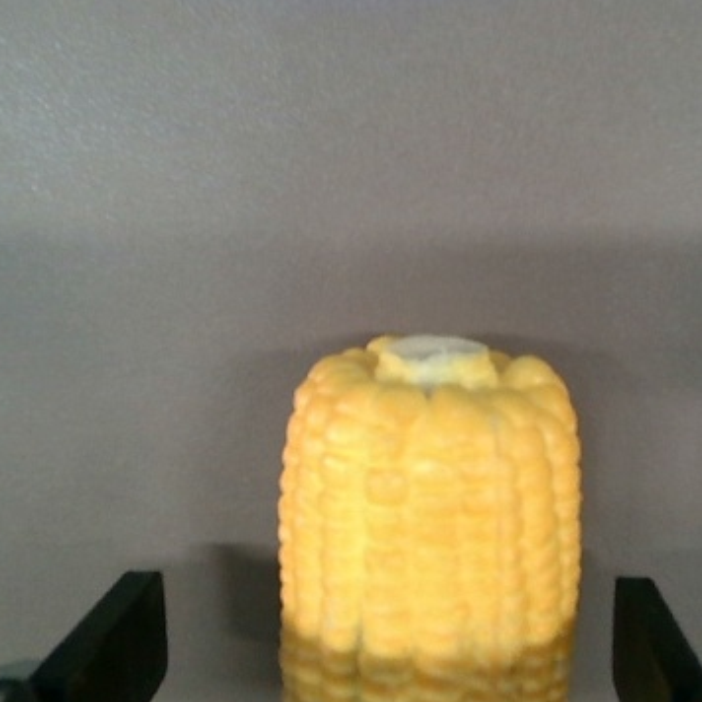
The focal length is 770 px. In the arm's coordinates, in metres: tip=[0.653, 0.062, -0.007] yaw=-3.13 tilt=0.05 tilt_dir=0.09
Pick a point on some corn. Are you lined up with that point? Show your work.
Corn: at (430, 541)
Going straight down, the gripper lands at: (396, 594)
Gap right in the image ≈ 0.010 m
Gap up in the image ≈ 0.033 m
Image right, in the arm's axes = (cos(yaw), sin(yaw)) = (cos(-3.13), sin(-3.13)) = (-1.000, -0.012)
Image up, in the arm's axes = (-sin(yaw), cos(yaw)) = (0.012, -1.000)
Move = gap right · image right + gap up · image up = 0.010 · (-1.000, -0.012) + 0.033 · (0.012, -1.000) = (-0.010, -0.033) m
Target = tip + move = (0.653, 0.062) + (-0.010, -0.033) = (0.643, 0.029) m
Distance to move = √((-0.010)² + (-0.033)²) = 0.034 m
Lined up (within 0.02 m)? 0.034 ≥ 0.02, so no
